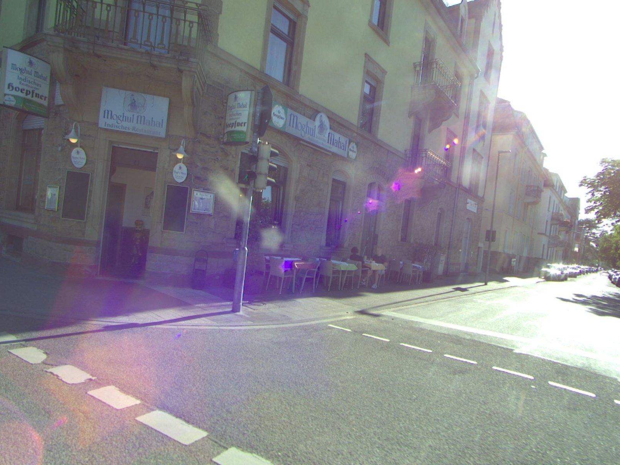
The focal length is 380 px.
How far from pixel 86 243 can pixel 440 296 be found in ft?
35.3

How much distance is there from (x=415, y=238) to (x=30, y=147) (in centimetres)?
1461

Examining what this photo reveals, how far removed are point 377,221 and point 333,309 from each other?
7.25 m

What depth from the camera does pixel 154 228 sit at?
822 centimetres

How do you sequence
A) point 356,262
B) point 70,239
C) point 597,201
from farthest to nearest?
point 597,201 > point 356,262 > point 70,239

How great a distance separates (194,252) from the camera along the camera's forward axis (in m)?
8.46

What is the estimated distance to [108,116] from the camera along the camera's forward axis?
7854 millimetres

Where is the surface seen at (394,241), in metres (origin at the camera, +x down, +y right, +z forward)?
(0.39, 3.61, 16.18)

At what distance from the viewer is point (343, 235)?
13267 millimetres

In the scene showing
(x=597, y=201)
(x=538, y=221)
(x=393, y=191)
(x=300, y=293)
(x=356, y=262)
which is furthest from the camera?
(x=538, y=221)

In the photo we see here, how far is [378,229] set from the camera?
15178mm

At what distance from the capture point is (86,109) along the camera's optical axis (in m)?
7.97

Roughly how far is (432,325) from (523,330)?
89.1 inches

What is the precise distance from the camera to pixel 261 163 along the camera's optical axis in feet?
23.4

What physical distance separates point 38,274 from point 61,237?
858 mm

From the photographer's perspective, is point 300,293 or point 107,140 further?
point 300,293

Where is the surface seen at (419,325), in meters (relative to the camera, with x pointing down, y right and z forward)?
(1.88, 2.30, 7.93)

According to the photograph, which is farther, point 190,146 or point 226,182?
point 226,182

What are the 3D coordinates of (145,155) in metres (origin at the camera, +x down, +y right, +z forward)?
(-1.61, -3.56, 8.43)

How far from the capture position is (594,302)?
16.7m

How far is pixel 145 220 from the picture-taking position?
1001 cm

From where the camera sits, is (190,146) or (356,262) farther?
(356,262)

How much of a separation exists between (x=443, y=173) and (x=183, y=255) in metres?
16.5
